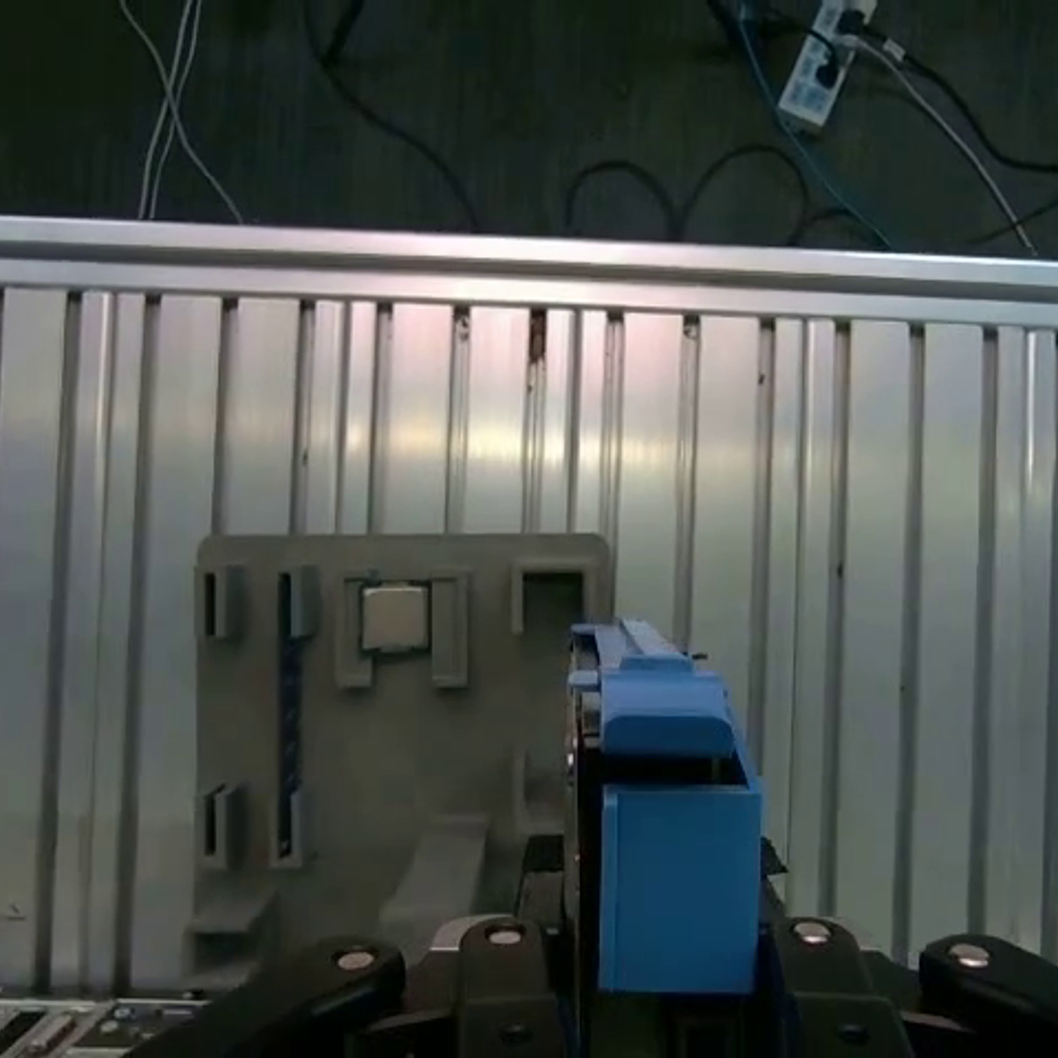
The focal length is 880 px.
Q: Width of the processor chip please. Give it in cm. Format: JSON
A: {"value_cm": 3.2}
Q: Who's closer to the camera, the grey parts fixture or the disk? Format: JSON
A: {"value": "disk"}
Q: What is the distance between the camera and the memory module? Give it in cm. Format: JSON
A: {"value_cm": 43.0}
